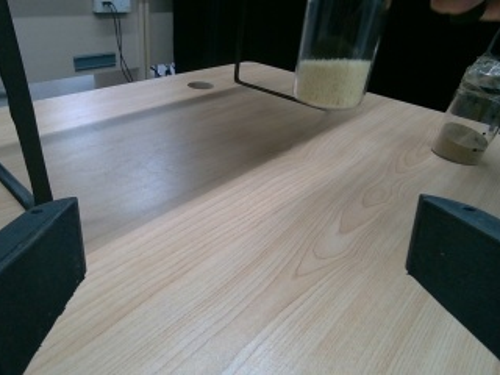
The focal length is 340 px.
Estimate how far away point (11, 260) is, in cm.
6.4
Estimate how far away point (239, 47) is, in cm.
77.3
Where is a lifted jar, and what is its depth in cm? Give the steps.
Position in the image: (333, 60)
Edge pixels: (301, 45), (374, 58)
Span in the image = √((374 - 301)² + (58 - 45)²) = 74 px
Real span ≈ 7.2 cm
Depth = focal length × real span / span in the image = 340 × 7.2 / 74 = 33.1 cm
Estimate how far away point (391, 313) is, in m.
0.26
